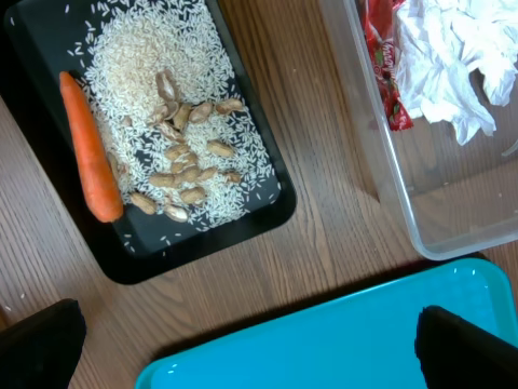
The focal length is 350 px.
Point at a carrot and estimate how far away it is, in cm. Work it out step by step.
Position in the image: (100, 188)
Edge pixels: (61, 73), (110, 220)
Size in pixels = √((110 − 61)² + (220 − 73)²) = 155 px
True size ≈ 13.4 cm
Depth = focal length × true size / size in pixels = 350 × 13.4 / 155 = 30.3 cm
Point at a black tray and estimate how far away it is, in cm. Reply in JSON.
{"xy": [40, 21], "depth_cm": 29.2}
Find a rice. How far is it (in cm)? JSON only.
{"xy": [158, 37], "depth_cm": 29.6}
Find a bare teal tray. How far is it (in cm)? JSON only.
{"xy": [338, 345], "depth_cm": 38.4}
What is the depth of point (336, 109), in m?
0.324
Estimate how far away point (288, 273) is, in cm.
36.4
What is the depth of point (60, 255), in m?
0.351
